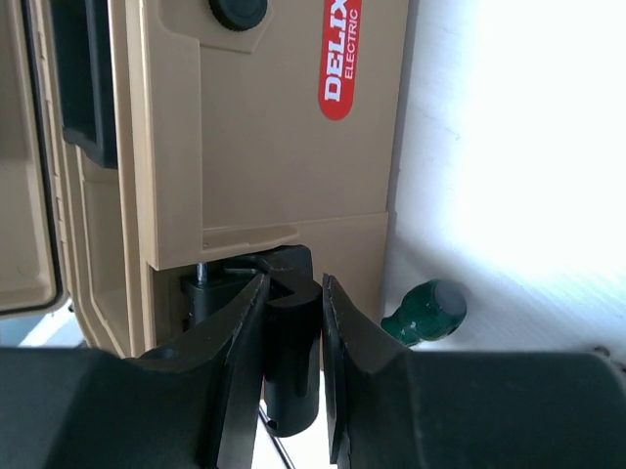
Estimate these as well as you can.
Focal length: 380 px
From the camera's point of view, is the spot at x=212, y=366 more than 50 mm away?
yes
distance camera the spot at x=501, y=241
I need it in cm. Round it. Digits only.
21
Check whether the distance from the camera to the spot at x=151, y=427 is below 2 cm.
no
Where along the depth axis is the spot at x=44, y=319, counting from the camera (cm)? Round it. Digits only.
55
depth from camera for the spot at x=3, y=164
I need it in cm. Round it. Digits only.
39
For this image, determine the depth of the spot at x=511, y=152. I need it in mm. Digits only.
204
